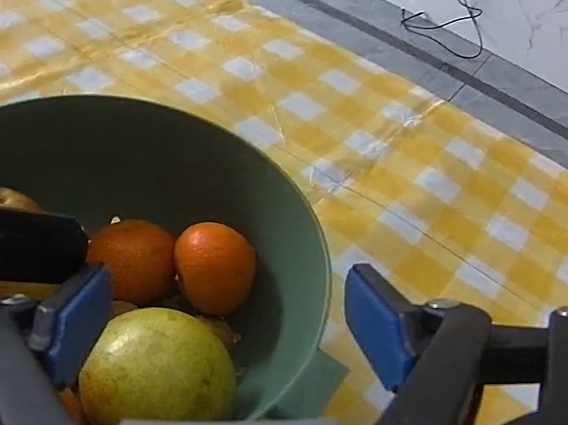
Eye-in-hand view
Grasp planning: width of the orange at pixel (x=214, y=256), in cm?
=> 3.6 centimetres
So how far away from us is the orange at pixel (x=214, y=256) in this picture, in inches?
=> 10.3 inches
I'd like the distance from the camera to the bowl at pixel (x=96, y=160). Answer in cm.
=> 30.7 centimetres
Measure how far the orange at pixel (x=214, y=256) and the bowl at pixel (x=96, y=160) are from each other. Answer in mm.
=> 88 millimetres
